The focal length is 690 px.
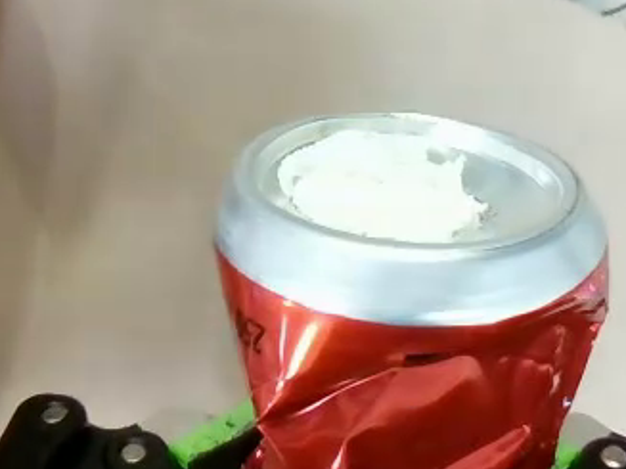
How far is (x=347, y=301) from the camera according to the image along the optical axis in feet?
0.311

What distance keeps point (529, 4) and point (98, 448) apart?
141 millimetres

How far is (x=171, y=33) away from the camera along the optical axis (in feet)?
0.499

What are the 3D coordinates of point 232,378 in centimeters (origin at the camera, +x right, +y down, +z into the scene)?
(-2.2, 3.9, 18.2)

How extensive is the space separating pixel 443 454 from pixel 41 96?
4.65 inches

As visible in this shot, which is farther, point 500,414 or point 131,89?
point 131,89

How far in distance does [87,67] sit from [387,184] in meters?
0.078

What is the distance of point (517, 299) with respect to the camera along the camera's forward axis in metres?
0.094

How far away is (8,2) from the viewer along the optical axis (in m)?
0.143

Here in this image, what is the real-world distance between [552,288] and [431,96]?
82mm

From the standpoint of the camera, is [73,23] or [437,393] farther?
[73,23]

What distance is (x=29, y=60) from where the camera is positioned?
0.148 m

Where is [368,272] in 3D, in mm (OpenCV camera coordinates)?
(8, 5, 94)

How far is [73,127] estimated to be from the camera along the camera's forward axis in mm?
155

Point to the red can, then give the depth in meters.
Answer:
(404, 351), 0.095 meters

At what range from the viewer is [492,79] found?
0.548 feet

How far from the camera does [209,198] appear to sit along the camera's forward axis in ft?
0.544
